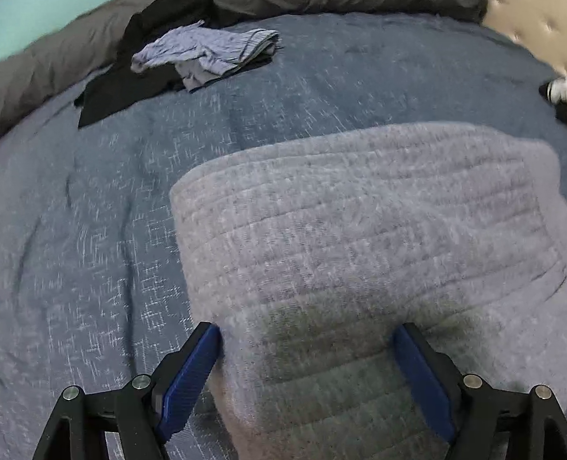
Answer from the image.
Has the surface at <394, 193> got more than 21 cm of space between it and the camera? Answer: No.
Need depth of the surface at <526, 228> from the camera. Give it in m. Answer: Looks like 0.114 m.
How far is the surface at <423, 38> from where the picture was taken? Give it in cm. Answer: I'd say 42.8 cm.
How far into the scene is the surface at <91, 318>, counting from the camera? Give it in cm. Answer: About 15.2 cm from the camera.
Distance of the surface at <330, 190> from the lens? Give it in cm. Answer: About 12.4 cm.
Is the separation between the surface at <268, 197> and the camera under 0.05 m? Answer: No.
